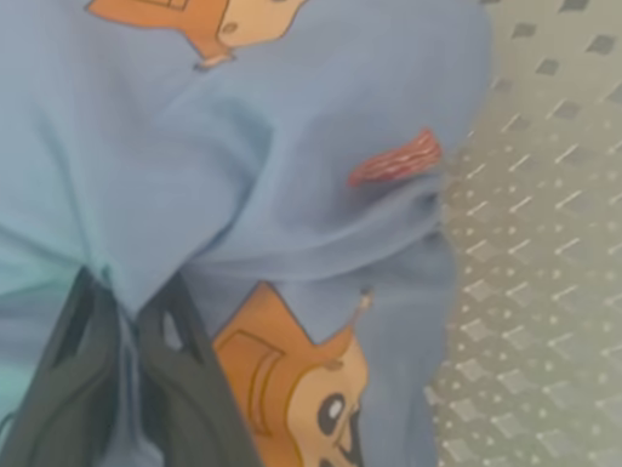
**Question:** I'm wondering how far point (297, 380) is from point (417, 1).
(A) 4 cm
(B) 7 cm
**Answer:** B

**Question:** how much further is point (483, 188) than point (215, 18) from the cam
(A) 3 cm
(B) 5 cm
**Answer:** B

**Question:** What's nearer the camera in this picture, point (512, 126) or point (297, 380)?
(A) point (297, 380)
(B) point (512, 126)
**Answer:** A

